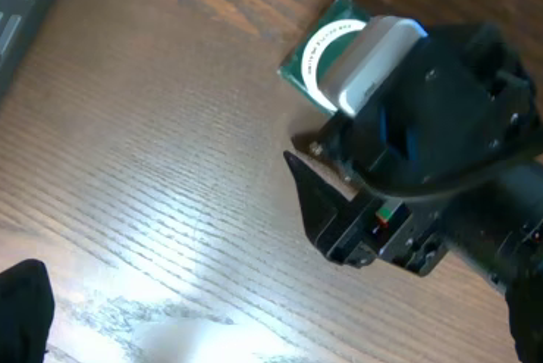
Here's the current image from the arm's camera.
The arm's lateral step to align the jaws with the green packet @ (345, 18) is 4.3 centimetres to the right.
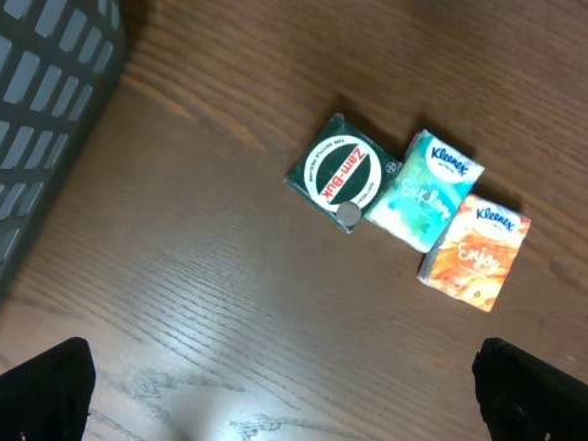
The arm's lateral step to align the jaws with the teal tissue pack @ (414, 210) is 9.5 centimetres to the right.
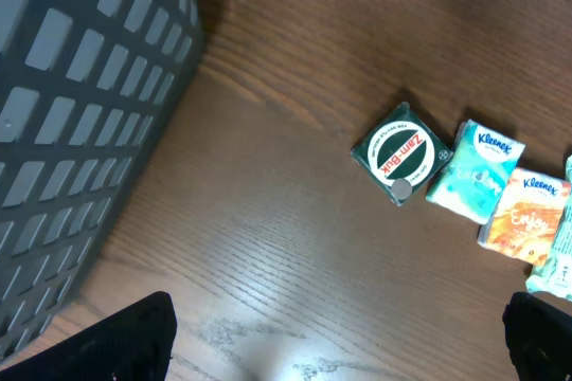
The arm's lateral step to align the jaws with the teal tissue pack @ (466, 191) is 10.7 centimetres to the right.
